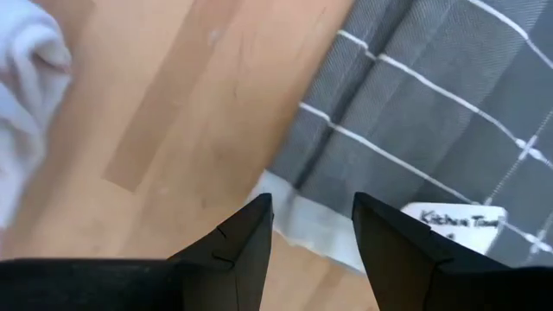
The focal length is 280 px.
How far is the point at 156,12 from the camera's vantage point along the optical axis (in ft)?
0.343

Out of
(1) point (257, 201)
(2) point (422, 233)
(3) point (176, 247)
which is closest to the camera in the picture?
(2) point (422, 233)

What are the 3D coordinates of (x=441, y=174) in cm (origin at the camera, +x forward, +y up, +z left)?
(12.2, -0.7, -7.2)

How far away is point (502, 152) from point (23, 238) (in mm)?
206

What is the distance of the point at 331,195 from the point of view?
0.118m

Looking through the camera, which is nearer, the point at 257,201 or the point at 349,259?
the point at 257,201

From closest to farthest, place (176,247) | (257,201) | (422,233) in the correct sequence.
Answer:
(422,233) < (257,201) < (176,247)

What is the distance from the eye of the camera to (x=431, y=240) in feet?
0.216

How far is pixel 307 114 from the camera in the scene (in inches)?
4.48

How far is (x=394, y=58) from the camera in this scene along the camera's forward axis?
113mm

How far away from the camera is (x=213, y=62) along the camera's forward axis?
4.29 inches

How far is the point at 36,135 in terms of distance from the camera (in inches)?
3.80

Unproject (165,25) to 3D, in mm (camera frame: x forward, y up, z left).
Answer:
(105, 51, 43)

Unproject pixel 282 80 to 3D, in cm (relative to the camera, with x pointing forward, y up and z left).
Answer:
(11.2, 3.1, -0.2)

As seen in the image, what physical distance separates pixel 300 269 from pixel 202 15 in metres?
0.113

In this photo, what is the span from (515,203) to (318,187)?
9.2cm

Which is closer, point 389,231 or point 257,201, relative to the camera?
point 389,231

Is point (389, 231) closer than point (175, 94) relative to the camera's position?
Yes

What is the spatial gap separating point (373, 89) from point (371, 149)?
0.025 m

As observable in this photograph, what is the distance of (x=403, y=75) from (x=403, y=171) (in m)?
0.040

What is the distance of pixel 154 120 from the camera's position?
0.361 ft

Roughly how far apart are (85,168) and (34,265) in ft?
0.287

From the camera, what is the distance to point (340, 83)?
0.113 m
